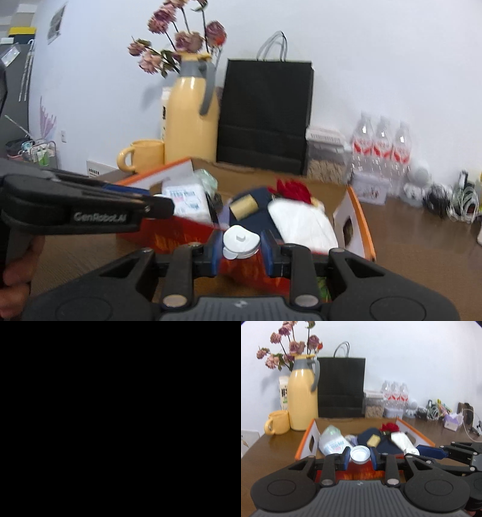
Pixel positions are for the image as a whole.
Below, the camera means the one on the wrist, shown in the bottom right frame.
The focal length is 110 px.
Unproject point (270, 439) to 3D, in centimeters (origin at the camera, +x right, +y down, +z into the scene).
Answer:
(-35.1, 6.8, 33.0)

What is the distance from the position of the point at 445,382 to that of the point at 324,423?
1.018 m

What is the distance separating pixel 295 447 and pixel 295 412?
15.6 cm

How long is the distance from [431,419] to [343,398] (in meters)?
0.645

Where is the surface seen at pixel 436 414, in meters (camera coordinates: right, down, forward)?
(0.572, -0.056, 0.713)

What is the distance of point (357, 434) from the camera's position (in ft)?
1.419

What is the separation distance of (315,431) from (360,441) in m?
0.156

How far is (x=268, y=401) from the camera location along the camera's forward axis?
1.865 ft

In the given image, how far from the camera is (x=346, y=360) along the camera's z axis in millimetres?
496

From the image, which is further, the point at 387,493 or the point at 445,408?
the point at 445,408

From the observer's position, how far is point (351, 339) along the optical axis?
539 millimetres

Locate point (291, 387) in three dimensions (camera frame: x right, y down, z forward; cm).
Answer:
(-26.6, -13.2, 36.4)

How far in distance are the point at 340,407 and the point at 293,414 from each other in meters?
0.247

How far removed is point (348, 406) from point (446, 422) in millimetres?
620

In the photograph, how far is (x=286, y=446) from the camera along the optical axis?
1.023 feet

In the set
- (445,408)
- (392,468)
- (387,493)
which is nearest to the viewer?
(387,493)

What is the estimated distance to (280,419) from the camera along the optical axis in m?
0.369

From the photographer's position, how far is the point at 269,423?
32.7 centimetres

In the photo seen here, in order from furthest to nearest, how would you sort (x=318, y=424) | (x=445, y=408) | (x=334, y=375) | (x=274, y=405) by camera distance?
1. (x=445, y=408)
2. (x=274, y=405)
3. (x=334, y=375)
4. (x=318, y=424)

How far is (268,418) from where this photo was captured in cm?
34.9

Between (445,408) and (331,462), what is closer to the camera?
(331,462)

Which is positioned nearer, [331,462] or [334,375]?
[331,462]

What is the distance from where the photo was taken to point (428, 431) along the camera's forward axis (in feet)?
1.746
